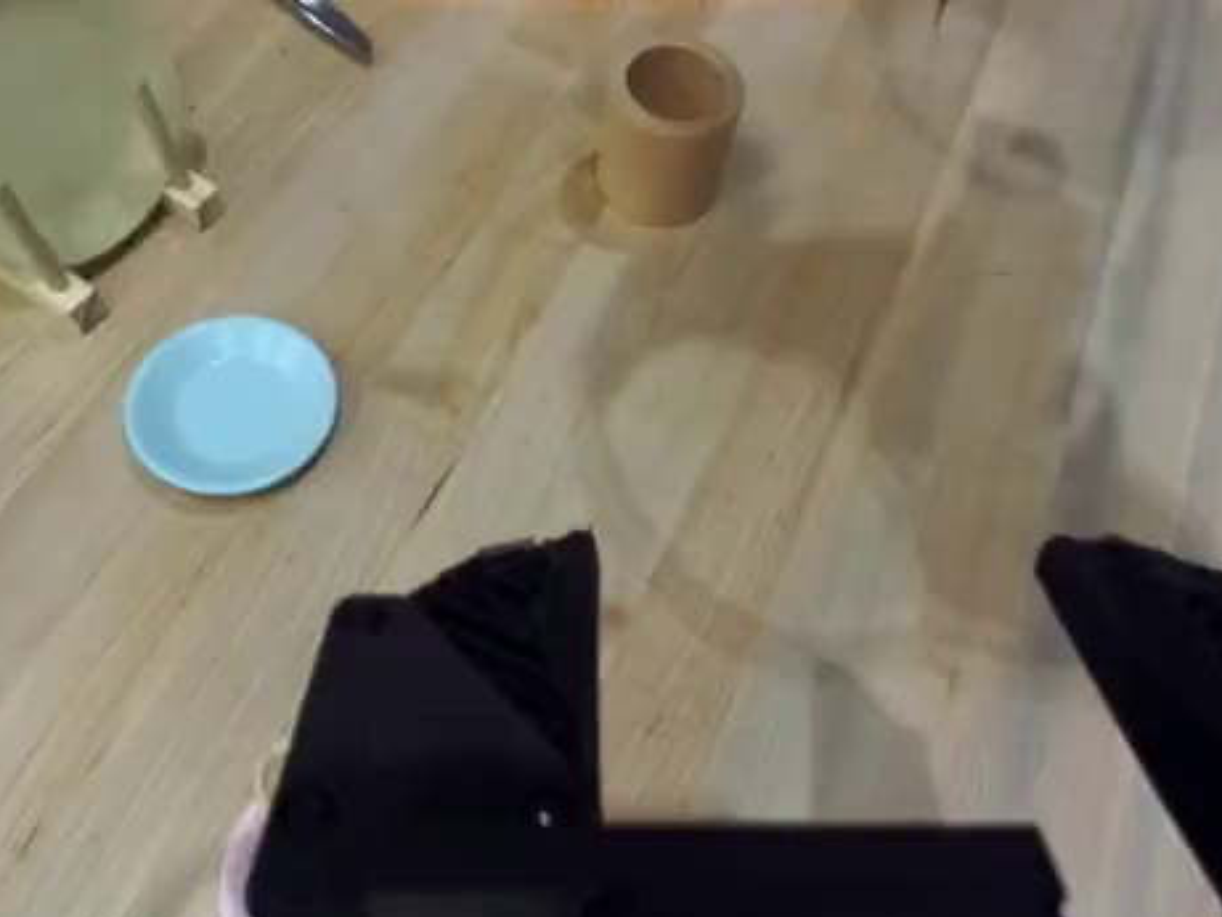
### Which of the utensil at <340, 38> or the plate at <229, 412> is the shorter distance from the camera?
The plate

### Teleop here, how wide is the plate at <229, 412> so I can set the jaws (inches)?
3.1 inches

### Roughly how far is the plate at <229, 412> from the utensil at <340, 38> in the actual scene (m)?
0.208 metres

